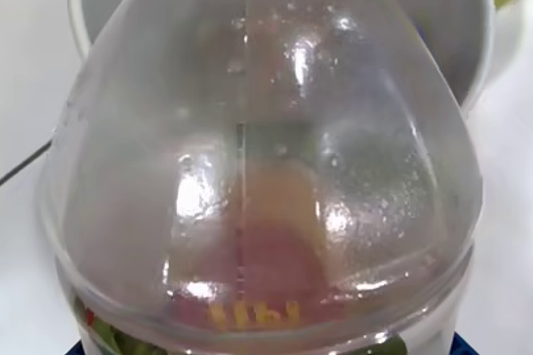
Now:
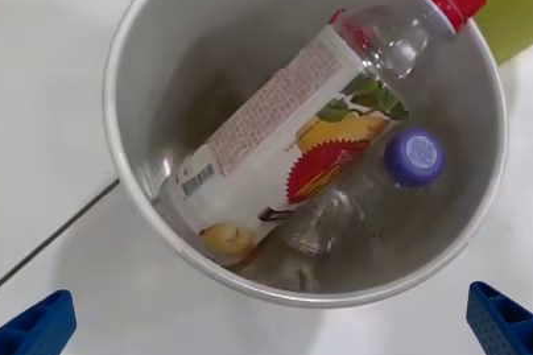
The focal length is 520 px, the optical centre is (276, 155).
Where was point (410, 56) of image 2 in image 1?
moved
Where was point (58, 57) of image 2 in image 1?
out of view
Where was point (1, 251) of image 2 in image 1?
out of view
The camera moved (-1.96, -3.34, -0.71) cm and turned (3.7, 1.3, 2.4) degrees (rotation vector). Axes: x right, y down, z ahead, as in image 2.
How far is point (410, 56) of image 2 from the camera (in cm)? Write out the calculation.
In image 1: it moved, so can't triangulate
Depth by eye ≈ 27.1 cm
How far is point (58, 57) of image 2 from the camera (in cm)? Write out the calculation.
In image 1: out of view, so can't triangulate
Depth by eye ≈ 48.0 cm
